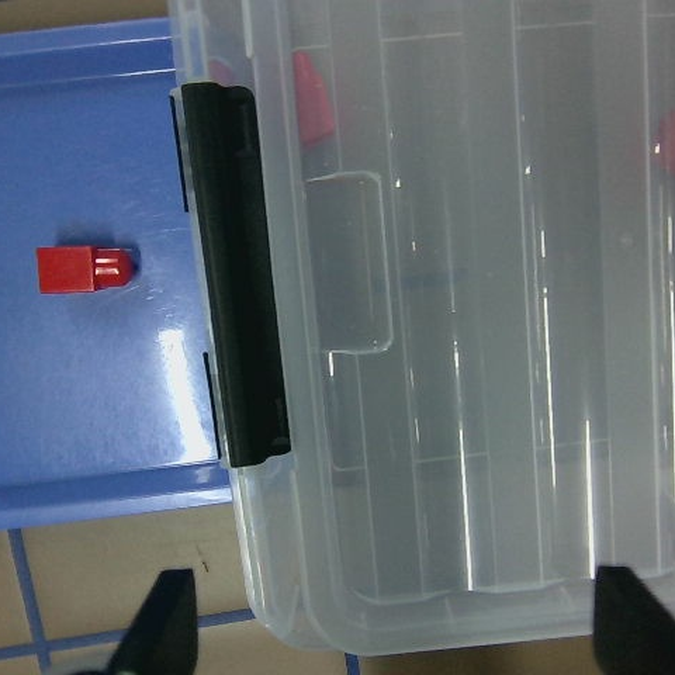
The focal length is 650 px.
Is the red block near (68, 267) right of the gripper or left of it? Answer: Left!
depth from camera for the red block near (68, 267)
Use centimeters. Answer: The camera is 43.7 centimetres from the red block near (68, 267).
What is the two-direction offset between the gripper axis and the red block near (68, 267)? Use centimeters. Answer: Aligning the claw with the red block near (68, 267) in gripper coordinates takes 20.1 centimetres left and 7.7 centimetres up.
